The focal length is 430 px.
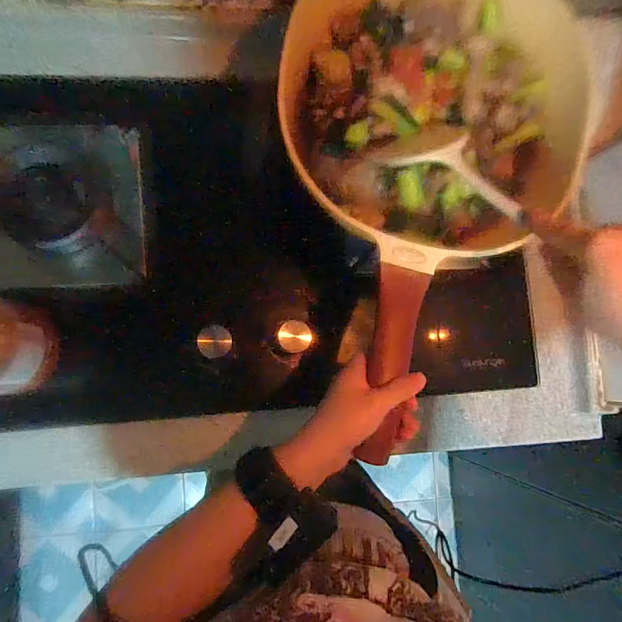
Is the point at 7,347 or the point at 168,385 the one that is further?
the point at 168,385

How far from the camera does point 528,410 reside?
1.931ft

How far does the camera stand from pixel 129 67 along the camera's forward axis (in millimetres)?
569

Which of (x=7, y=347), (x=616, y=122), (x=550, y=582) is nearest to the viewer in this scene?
(x=7, y=347)

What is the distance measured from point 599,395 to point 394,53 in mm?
494

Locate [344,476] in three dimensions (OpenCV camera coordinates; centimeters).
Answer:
(5.9, 30.2, 75.9)

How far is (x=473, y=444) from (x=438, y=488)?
0.786 m

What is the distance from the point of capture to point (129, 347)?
50.4 centimetres

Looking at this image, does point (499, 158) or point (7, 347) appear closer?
point (7, 347)

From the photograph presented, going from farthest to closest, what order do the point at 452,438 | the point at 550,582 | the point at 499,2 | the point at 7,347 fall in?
1. the point at 550,582
2. the point at 452,438
3. the point at 499,2
4. the point at 7,347

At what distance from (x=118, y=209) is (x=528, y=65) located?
1.595 feet

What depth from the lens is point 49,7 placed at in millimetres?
524

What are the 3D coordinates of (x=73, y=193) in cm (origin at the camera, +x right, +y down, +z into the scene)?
(-27.7, -13.5, 48.9)

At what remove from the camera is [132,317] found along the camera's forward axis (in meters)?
0.506

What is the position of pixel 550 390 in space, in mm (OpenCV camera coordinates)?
(323, 111, 593)

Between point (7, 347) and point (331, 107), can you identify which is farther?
point (331, 107)

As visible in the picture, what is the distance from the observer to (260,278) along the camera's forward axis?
1.804 ft

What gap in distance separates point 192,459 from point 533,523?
2.595 ft

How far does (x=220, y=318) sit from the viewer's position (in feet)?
1.761

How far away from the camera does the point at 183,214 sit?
0.533 m

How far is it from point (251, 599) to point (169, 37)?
629 millimetres

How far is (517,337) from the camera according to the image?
0.599 meters

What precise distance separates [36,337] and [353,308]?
0.363 metres
